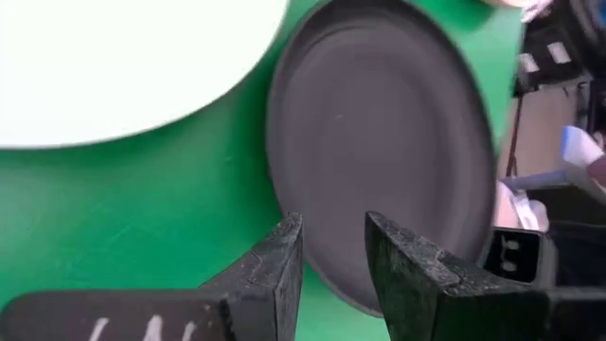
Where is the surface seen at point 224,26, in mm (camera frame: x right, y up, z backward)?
(-38, 70, -145)

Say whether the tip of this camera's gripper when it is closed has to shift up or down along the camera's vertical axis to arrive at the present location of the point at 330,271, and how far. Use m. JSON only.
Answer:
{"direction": "down", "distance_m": 0.038}

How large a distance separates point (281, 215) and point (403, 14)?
17.0 cm

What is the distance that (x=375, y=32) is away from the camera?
215 mm

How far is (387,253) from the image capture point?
8.2 cm

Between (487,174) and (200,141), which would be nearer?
(200,141)

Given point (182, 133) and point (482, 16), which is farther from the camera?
point (482, 16)

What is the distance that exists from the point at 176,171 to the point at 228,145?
2.8 cm

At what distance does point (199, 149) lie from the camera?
0.146m

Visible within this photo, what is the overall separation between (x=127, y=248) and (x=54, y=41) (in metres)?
0.084

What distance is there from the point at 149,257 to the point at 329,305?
4.21 inches

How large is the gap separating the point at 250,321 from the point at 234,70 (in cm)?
12.2

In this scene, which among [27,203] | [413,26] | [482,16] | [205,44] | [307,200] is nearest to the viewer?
[27,203]

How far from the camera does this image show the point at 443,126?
252mm

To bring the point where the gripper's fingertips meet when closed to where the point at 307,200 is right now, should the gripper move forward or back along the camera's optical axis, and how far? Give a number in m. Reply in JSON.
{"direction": "forward", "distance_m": 0.067}

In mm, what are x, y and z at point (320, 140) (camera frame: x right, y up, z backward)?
(9, 20, -184)

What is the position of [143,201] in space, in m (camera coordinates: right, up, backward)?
(-0.070, -0.012, -0.132)

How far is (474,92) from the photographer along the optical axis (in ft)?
0.819

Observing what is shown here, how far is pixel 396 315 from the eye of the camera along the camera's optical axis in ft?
0.258

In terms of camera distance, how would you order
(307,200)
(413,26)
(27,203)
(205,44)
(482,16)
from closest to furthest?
(27,203), (205,44), (307,200), (413,26), (482,16)

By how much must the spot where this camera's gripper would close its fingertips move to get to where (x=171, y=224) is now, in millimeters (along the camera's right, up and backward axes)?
(-70, -4, -28)

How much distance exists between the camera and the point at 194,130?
145 millimetres

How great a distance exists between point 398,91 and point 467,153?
83 millimetres

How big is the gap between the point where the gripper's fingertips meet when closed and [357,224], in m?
0.093

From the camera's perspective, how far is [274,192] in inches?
6.55

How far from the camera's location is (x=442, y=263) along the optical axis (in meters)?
0.066

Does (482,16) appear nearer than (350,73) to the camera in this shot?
No
